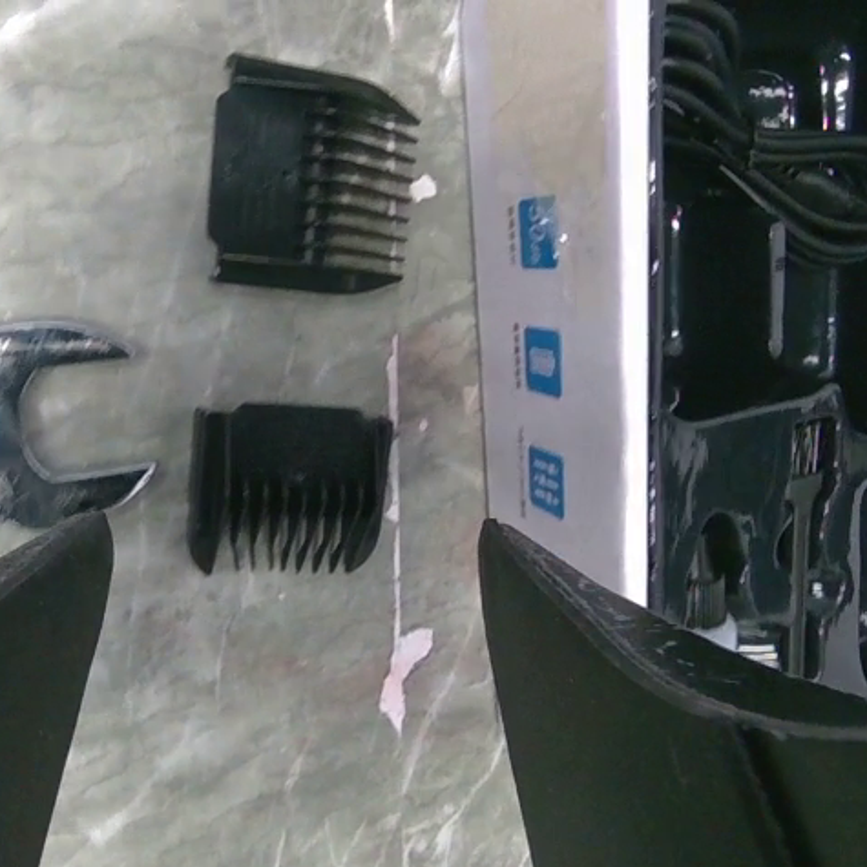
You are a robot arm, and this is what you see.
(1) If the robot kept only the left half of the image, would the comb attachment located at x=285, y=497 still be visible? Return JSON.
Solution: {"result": "yes"}
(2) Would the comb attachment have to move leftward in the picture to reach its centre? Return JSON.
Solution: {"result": "no"}
